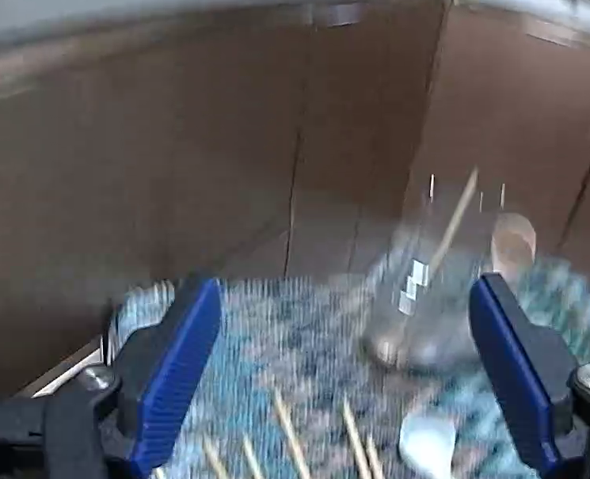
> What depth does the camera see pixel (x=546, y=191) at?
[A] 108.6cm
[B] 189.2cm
[A]
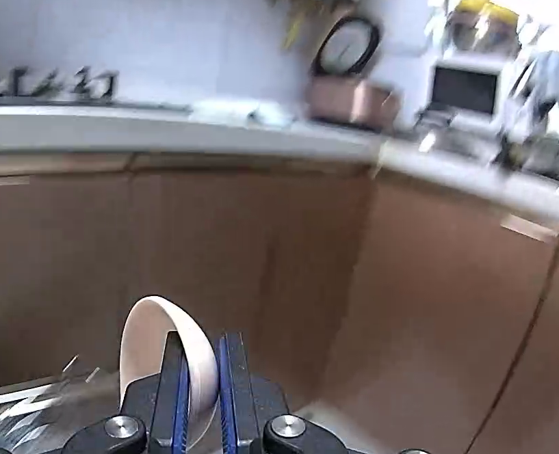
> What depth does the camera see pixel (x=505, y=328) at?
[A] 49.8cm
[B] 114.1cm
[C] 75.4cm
[C]
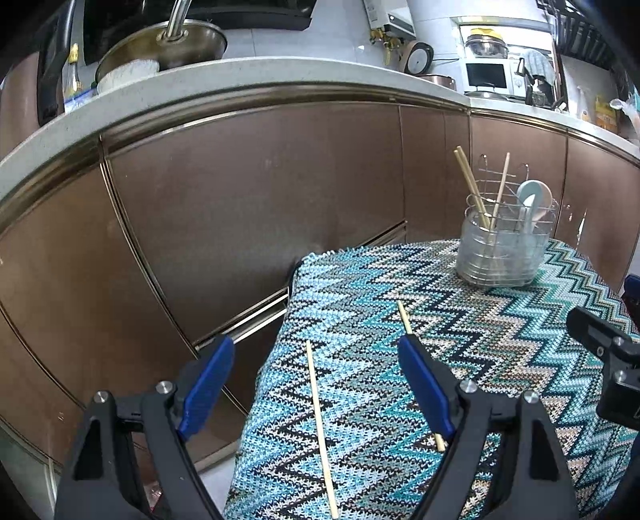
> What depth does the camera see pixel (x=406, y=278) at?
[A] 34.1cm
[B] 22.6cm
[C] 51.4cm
[A]
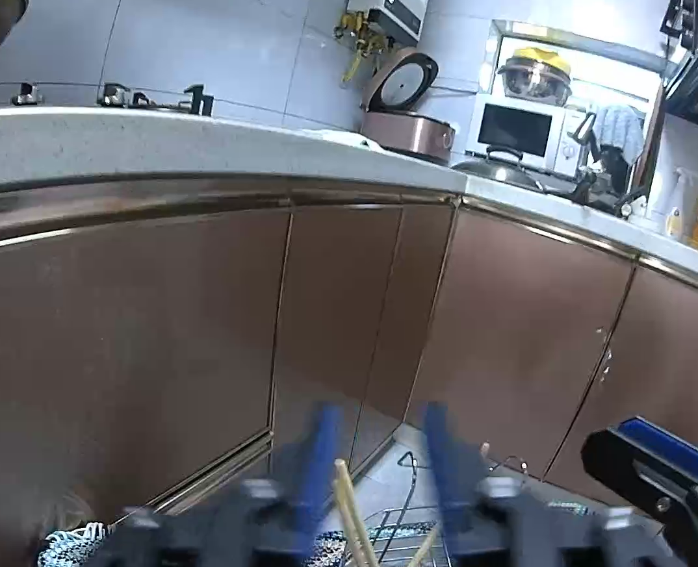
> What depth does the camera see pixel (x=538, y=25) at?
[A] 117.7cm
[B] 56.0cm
[A]
